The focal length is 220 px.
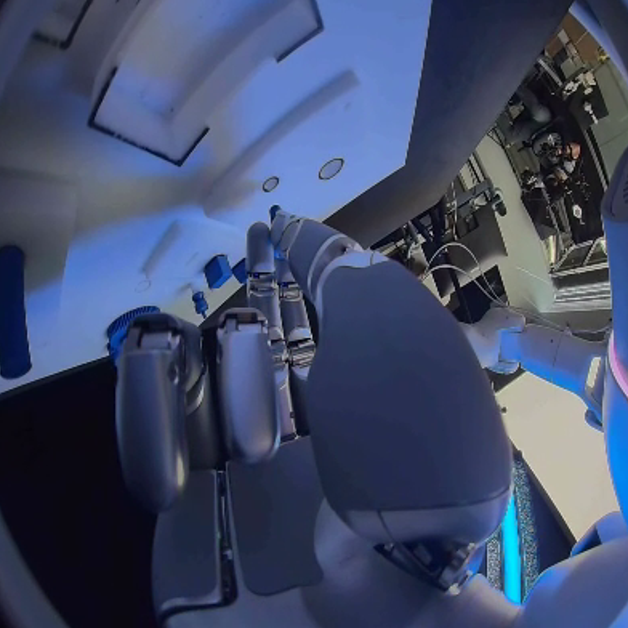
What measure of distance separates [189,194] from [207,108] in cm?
6.1

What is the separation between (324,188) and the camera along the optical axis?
18.1cm

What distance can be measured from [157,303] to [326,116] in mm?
209

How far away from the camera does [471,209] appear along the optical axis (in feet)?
3.999

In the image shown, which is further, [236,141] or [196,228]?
[196,228]

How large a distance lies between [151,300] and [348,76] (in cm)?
22.1

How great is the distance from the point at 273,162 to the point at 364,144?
79mm

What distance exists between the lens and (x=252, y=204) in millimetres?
145

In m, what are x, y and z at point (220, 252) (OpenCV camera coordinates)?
(-0.083, -0.043, 0.179)

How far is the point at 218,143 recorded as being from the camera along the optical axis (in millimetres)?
91

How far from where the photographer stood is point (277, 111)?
0.299 ft

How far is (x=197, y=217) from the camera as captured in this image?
12.8cm

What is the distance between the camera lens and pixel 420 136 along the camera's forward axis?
0.611 ft

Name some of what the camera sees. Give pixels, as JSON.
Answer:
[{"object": "board", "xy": [327, 37]}]

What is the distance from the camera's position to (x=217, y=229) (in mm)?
150

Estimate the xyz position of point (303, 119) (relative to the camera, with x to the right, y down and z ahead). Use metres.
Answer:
(-0.007, -0.083, 0.098)

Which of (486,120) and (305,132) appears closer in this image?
(305,132)

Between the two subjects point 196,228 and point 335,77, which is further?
point 196,228
